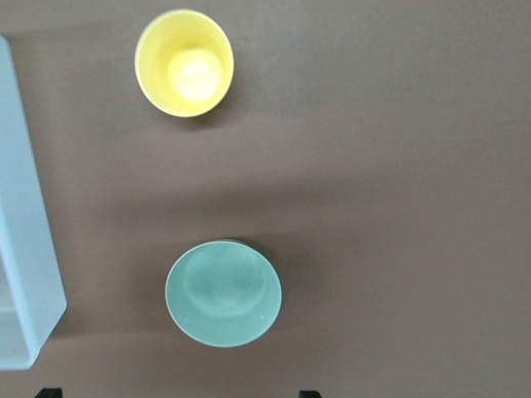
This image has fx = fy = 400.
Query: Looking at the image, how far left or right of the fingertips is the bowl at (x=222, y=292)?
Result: Just about 1.1 inches to the right.
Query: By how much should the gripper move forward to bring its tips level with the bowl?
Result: 11.7 inches from the fingertips.
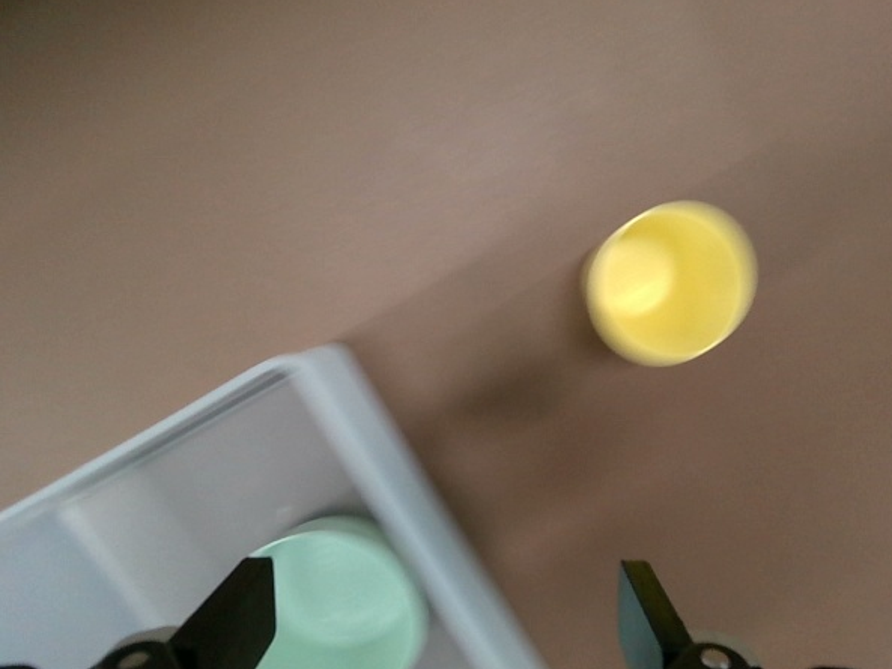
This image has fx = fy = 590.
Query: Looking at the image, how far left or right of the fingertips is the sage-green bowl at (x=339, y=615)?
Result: Just about 3.7 inches to the left.
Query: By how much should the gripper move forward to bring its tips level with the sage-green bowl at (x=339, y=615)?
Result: 9.1 inches from the fingertips.
